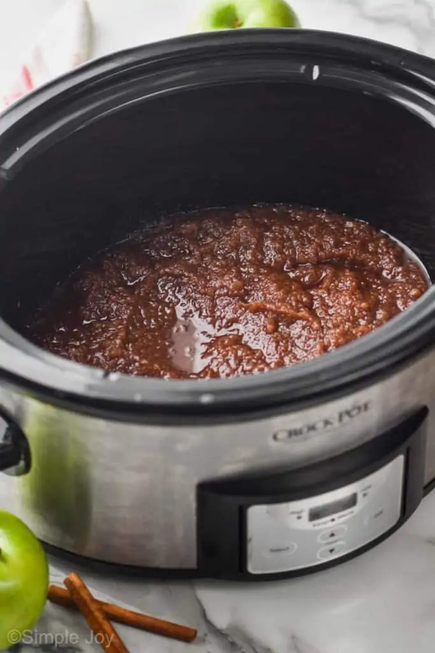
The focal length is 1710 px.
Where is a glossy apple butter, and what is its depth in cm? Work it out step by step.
Pixel: (228, 293)
Edge pixels: (32, 326), (417, 267)
Apparent span = sqrt((417 - 32)^2 + (326 - 267)^2) = 389 px
True span ≈ 24.6 cm
Depth = focal length * true span / apparent span = 1710 * 24.6 / 389 = 108.1 cm
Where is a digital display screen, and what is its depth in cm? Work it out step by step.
Pixel: (332, 507)
Edge pixels: (308, 517), (357, 497)
Apparent span = sqrt((357 - 308)^2 + (517 - 497)^2) = 53 px
True span ≈ 2.8 cm
Depth = focal length * true span / apparent span = 1710 * 2.8 / 53 = 90.3 cm
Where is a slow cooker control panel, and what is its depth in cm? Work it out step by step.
Pixel: (313, 509)
Edge pixels: (199, 551), (424, 463)
Apparent span = sqrt((424 - 199)^2 + (551 - 463)^2) = 242 px
True span ≈ 12.8 cm
Depth = focal length * true span / apparent span = 1710 * 12.8 / 242 = 90.4 cm
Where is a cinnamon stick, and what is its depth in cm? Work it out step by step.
Pixel: (129, 616)
Edge pixels: (48, 593), (195, 636)
Apparent span = sqrt((195 - 48)^2 + (636 - 593)^2) = 153 px
True span ≈ 8.3 cm
Depth = focal length * true span / apparent span = 1710 * 8.3 / 153 = 92.8 cm
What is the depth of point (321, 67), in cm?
105.5
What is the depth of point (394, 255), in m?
1.107
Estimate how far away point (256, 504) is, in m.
0.886
